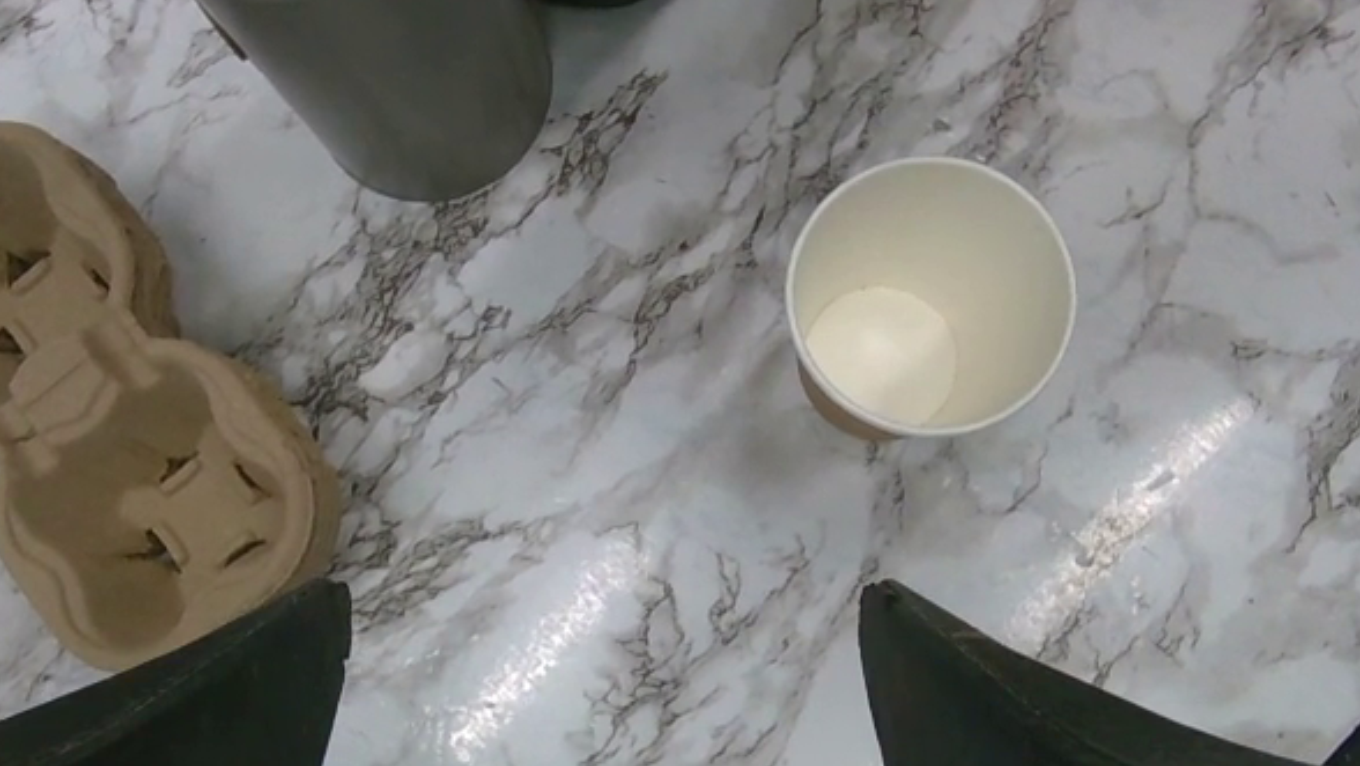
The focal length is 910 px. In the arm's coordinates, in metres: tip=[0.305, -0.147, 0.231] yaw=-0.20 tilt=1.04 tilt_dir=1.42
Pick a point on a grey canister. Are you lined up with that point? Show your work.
Grey canister: pixel (394, 33)
Where the gripper would land if lowered straight down: (671, 624)
Offset right in the picture ≈ -0.079 m
Offset up in the picture ≈ 0.183 m
Picture right, in the arm's axes = (cos(yaw), sin(yaw)) = (cos(-0.20), sin(-0.20)) = (0.980, -0.199)
Picture up, in the arm's axes = (-sin(yaw), cos(yaw)) = (0.199, 0.980)
Move = offset right · picture right + offset up · picture up = -0.079 · (0.980, -0.199) + 0.183 · (0.199, 0.980) = (-0.041, 0.195) m
Target = tip + move = (0.305, -0.147) + (-0.041, 0.195) = (0.264, 0.048) m
Distance to move = √((-0.041)² + 0.195²) = 0.199 m
Lined up (within 0.02 m)? 0.199 ≥ 0.02, so no
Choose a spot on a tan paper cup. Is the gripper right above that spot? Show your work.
Tan paper cup: pixel (928, 271)
Where the gripper would land if lowered straight down: (671, 624)
Offset right in the picture ≈ 0.101 m
Offset up in the picture ≈ 0.131 m
Picture right, in the arm's axes = (cos(yaw), sin(yaw)) = (cos(-0.20), sin(-0.20)) = (0.980, -0.199)
Picture up, in the arm's axes = (-sin(yaw), cos(yaw)) = (0.199, 0.980)
Move = offset right · picture right + offset up · picture up = 0.101 · (0.980, -0.199) + 0.131 · (0.199, 0.980) = (0.125, 0.108) m
Target = tip + move = (0.305, -0.147) + (0.125, 0.108) = (0.430, -0.039) m
Distance to move = √(0.125² + 0.108²) = 0.165 m
Lined up (within 0.02 m)? 0.165 ≥ 0.02, so no
